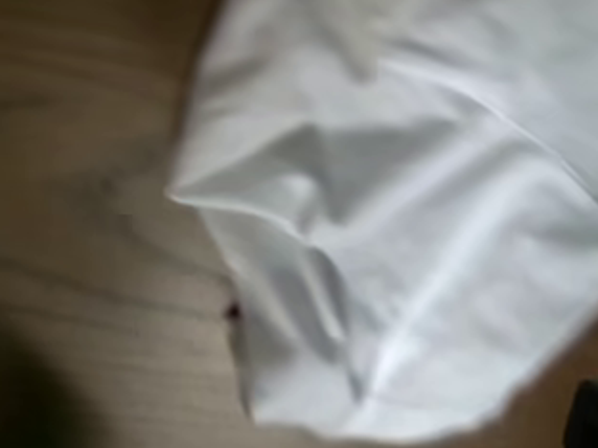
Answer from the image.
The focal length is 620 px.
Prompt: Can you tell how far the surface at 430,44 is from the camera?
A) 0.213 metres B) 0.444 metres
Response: A) 0.213 metres

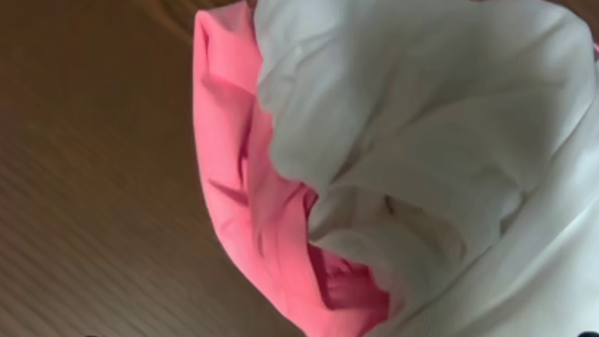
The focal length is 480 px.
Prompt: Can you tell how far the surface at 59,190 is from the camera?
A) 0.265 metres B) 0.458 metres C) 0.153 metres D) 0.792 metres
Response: A) 0.265 metres

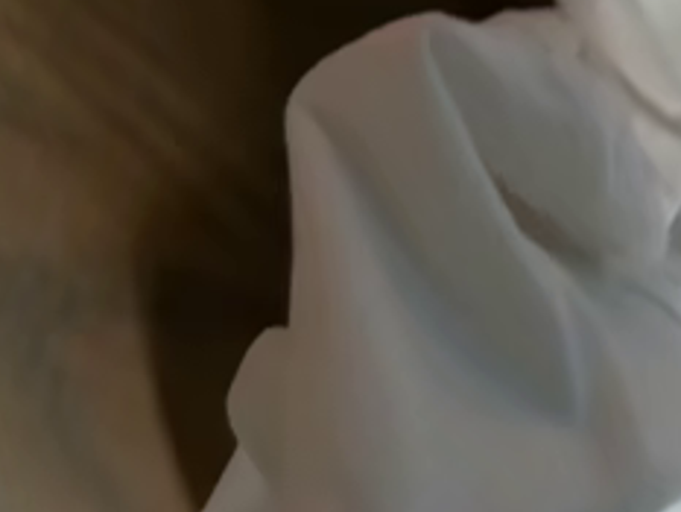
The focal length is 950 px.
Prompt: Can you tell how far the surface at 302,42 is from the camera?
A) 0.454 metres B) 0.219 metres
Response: B) 0.219 metres

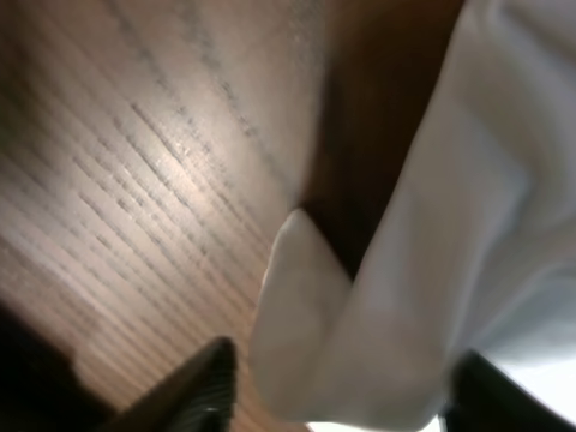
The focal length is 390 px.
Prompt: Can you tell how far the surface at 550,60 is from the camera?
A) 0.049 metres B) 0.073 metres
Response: B) 0.073 metres

